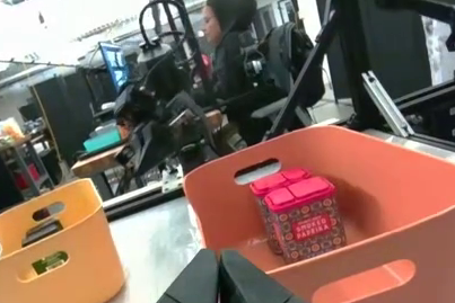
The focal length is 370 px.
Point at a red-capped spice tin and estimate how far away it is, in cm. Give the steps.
Position in the image: (300, 204)
Edge pixels: (275, 229), (337, 208)
Span in pixels = sqrt((337 - 275)^2 + (229 - 208)^2) = 65 px
Physical span: about 6.5 cm
Distance from the camera = focal length * physical span / span in pixels = 370 * 6.5 / 65 = 37.0 cm
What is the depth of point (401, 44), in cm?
302.3
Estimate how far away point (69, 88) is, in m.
4.32
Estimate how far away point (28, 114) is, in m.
4.52
